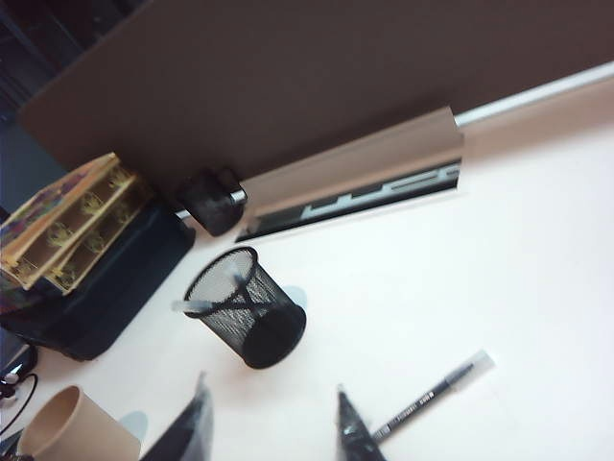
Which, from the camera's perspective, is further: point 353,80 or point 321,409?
point 353,80

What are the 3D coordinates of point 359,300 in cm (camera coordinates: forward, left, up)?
(44.9, -4.8, -7.3)

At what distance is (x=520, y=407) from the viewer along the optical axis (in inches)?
11.31

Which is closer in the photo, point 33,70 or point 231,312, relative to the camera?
point 231,312

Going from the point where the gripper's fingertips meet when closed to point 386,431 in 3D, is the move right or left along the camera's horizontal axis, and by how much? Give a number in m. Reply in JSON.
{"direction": "right", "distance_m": 0.063}

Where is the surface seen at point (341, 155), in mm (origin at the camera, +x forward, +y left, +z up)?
(634, -41, 108)

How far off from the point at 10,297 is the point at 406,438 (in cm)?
71.7

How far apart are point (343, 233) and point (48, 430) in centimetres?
38.3

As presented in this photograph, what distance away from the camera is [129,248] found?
70.9 centimetres

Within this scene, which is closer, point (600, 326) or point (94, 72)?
point (600, 326)

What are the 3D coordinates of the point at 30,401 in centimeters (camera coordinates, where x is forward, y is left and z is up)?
(69.1, 44.7, -27.3)

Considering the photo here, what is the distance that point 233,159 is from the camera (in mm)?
754

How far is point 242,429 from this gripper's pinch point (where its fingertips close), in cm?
34.9

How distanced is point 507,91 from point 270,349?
413 millimetres

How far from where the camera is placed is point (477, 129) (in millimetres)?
568

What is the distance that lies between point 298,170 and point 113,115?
1.165 ft

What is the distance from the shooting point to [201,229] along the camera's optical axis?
0.839 meters

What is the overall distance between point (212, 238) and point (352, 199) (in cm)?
29.5

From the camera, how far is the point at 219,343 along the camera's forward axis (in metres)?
0.527

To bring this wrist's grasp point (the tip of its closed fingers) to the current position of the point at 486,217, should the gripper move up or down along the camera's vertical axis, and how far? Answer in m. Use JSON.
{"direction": "up", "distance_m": 0.049}

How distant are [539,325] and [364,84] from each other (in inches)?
15.07

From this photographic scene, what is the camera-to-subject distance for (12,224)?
816 millimetres

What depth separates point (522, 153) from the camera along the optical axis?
48.1cm

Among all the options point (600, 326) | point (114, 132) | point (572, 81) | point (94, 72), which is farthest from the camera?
point (114, 132)

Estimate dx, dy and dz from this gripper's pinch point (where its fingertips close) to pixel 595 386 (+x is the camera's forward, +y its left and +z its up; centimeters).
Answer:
(17.6, -18.5, -6.1)

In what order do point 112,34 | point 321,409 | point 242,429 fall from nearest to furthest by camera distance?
1. point 321,409
2. point 242,429
3. point 112,34

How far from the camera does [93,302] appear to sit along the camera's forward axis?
2.166 ft
